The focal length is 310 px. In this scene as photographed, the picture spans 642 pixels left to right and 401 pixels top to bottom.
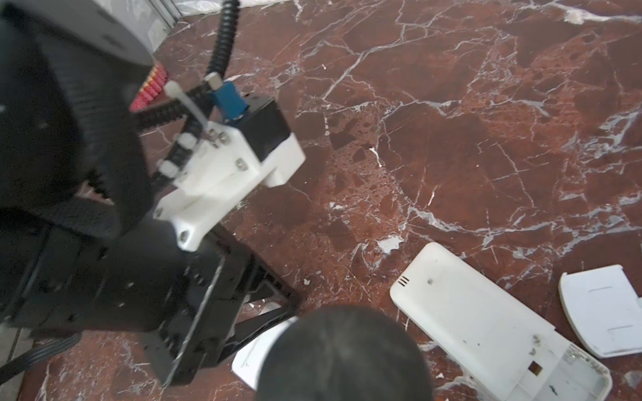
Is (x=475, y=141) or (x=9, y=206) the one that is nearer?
(x=9, y=206)

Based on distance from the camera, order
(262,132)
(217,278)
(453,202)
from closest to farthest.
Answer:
(217,278), (262,132), (453,202)

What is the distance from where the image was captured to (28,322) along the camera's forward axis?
13.3 centimetres

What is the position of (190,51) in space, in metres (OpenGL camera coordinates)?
(-0.222, 0.241, -0.581)

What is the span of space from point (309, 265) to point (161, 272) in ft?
0.447

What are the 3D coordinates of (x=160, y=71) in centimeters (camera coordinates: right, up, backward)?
(-25.9, 19.8, -55.4)

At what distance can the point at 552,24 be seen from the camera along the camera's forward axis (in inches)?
12.04

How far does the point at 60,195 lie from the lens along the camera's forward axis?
0.121m

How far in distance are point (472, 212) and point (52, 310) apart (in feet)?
0.840

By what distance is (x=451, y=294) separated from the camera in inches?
7.96

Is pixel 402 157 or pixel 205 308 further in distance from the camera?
pixel 402 157

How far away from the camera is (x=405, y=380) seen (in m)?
0.058

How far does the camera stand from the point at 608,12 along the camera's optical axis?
11.27 inches

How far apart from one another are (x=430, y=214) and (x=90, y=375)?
1.130 feet

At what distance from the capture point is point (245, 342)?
0.654 feet

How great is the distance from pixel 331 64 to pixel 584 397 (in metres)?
0.393

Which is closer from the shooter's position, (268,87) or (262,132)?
(262,132)

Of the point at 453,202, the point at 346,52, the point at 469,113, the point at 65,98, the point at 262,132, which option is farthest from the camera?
the point at 346,52

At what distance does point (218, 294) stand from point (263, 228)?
6.27 inches

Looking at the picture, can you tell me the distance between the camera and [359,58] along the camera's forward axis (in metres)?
0.397

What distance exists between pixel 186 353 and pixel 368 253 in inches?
5.96

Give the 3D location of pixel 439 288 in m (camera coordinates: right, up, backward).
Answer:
(0.083, -0.058, -0.207)

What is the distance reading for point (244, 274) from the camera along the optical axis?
0.180 m
